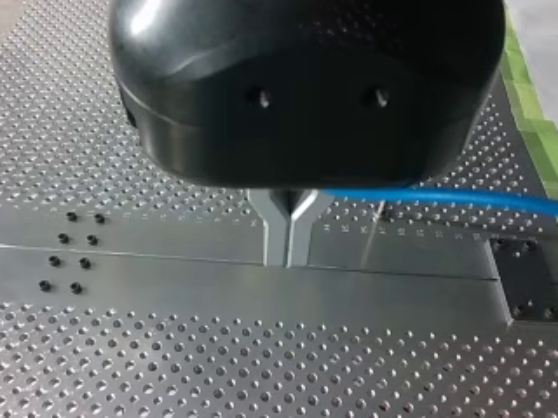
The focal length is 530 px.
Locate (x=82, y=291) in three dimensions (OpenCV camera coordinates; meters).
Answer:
(-0.190, 0.080, 0.502)

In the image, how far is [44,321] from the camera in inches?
18.78

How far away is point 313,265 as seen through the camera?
542mm

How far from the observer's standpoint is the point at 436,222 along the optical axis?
1.950 feet

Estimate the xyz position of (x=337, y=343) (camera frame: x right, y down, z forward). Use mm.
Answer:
(53, 123, 484)

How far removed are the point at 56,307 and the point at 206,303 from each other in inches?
5.55

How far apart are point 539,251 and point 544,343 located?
112 millimetres

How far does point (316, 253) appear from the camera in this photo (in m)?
0.554

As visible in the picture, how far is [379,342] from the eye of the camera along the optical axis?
48.8 cm

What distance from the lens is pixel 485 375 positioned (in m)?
0.474

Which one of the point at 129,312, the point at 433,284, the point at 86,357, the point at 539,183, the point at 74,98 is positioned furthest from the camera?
the point at 74,98

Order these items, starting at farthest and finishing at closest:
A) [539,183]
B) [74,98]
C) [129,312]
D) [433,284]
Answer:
[74,98]
[539,183]
[433,284]
[129,312]

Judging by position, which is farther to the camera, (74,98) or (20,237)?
(74,98)

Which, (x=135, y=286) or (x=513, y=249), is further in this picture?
(x=513, y=249)

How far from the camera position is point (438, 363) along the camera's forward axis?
1.572 feet

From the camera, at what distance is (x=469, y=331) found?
503 millimetres

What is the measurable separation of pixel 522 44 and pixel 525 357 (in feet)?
1.842

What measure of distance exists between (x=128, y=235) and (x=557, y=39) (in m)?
0.752

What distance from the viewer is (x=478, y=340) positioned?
49.8 centimetres

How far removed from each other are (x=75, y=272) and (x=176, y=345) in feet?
0.435

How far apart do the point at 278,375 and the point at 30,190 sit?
1.145 feet

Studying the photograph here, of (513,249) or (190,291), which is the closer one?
(190,291)

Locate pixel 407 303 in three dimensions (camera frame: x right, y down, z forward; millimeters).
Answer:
(124, 92, 520)
